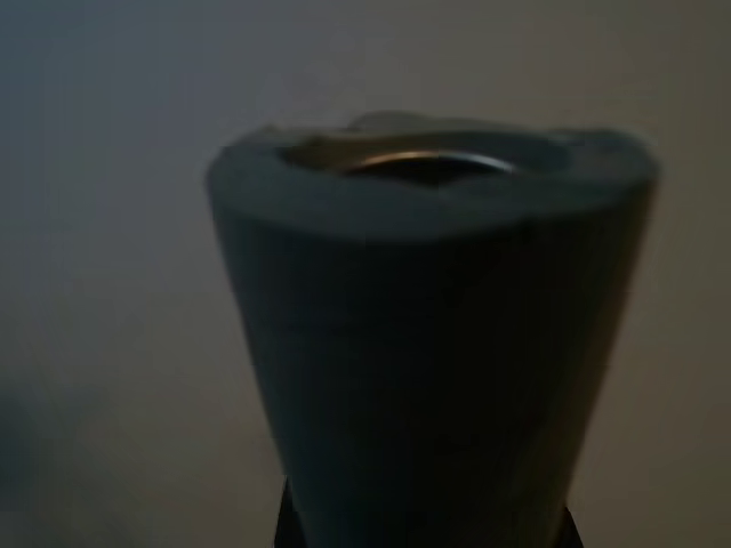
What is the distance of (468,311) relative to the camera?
0.111m

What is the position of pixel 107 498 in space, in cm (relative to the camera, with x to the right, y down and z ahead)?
(-29.4, 26.0, 52.2)

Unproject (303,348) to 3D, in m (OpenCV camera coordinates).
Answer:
(-0.018, 0.023, 0.132)

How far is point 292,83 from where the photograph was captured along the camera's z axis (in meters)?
0.244

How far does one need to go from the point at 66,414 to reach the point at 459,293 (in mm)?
494

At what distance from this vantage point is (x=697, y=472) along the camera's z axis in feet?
1.008

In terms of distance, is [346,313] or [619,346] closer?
[346,313]

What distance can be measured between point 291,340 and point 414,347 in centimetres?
4.8

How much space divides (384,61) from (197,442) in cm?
37.0

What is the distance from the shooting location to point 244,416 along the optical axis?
1.285ft

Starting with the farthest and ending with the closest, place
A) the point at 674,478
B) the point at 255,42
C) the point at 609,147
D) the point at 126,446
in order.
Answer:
the point at 126,446 → the point at 674,478 → the point at 255,42 → the point at 609,147

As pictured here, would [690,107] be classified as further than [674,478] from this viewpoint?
No

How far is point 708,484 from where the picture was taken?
1.016 ft

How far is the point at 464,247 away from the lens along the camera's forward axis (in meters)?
0.122

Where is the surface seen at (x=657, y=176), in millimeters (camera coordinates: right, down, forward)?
(141, -45, 223)

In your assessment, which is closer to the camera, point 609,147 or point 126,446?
point 609,147

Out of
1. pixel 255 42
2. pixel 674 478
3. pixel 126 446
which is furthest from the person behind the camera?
pixel 126 446

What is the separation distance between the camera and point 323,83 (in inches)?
9.48

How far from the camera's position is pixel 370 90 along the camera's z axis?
0.777 ft

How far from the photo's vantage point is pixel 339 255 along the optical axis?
11.6cm

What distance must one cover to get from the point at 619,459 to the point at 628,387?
0.065m

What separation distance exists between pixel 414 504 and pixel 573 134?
161mm

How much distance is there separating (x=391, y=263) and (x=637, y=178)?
13.5 centimetres
